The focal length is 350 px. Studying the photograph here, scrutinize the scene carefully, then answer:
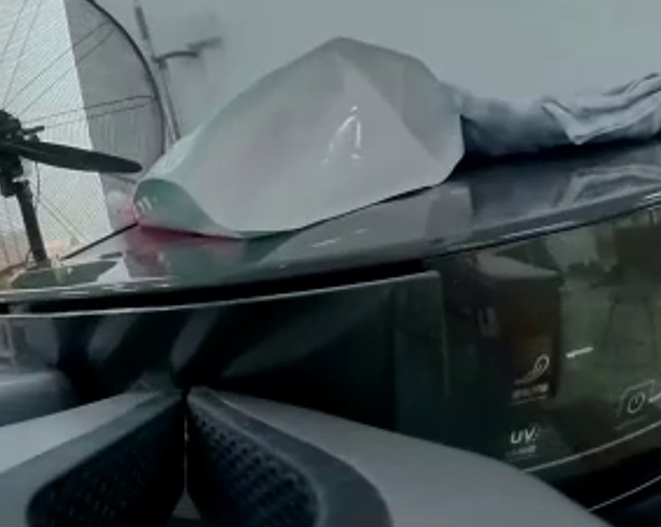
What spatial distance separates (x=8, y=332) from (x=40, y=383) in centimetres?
4.3

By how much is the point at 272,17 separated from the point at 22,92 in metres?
0.61

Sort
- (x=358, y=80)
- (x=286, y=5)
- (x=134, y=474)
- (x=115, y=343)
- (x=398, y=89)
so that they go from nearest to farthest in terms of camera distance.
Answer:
(x=134, y=474) → (x=115, y=343) → (x=358, y=80) → (x=398, y=89) → (x=286, y=5)

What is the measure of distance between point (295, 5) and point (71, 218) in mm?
804

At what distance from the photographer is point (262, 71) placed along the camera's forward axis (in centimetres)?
73.2

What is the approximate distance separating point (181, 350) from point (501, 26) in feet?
3.23

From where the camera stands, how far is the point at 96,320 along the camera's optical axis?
3.98 inches

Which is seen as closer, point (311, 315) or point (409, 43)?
point (311, 315)

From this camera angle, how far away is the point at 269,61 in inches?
28.60

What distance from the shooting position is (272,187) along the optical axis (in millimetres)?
141

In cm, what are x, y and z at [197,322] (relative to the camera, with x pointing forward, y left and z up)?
(10.5, 4.0, -2.0)

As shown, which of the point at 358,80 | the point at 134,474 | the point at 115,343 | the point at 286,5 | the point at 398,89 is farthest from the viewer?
the point at 286,5

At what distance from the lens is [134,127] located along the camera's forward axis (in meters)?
0.61

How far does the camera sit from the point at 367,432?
8.8cm

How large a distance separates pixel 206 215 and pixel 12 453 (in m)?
0.10

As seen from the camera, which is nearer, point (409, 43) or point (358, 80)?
point (358, 80)

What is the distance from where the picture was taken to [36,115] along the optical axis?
21.75 inches

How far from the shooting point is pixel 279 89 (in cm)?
14.2

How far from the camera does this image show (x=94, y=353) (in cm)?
10.3

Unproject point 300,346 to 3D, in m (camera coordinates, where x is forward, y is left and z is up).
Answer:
(0.110, 0.009, -0.026)

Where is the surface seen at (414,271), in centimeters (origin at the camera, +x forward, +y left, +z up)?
(11.7, -2.6, -0.3)

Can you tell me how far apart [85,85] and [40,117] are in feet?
0.44

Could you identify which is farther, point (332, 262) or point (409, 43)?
point (409, 43)
